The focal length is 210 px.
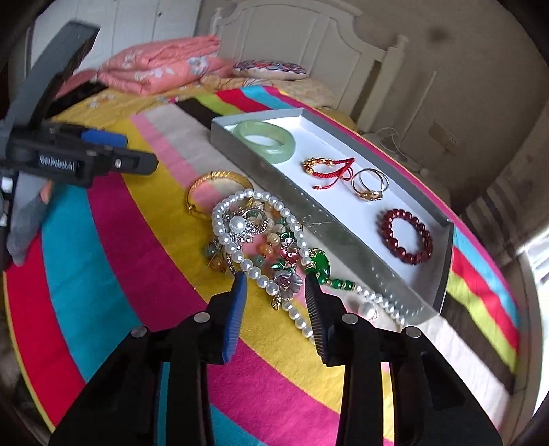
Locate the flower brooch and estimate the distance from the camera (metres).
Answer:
(287, 283), 0.135 metres

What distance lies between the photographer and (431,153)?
0.771 meters

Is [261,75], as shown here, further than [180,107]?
Yes

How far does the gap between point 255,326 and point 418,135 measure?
1.083 meters

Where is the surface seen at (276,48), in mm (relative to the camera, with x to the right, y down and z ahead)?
(2, -1111, 969)

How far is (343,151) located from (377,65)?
86.7cm

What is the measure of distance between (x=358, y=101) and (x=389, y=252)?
3.307ft

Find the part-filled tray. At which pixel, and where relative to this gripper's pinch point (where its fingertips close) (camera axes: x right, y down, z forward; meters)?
[329, 220], offset (0.041, -0.042, 0.032)

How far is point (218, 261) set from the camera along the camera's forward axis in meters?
0.136

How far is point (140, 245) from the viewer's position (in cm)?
13.4

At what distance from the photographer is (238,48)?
1.126 meters

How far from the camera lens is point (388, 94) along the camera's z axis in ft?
2.542

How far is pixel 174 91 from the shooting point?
780 mm

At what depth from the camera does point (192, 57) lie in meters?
0.762

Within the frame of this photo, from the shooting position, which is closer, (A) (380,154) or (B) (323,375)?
(B) (323,375)

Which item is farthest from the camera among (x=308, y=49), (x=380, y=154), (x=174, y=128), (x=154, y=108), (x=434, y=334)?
(x=308, y=49)

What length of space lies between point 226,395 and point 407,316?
14.8cm

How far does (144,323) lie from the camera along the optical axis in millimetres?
103

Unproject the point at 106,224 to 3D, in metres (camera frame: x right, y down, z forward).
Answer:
(-0.143, -0.002, 0.135)
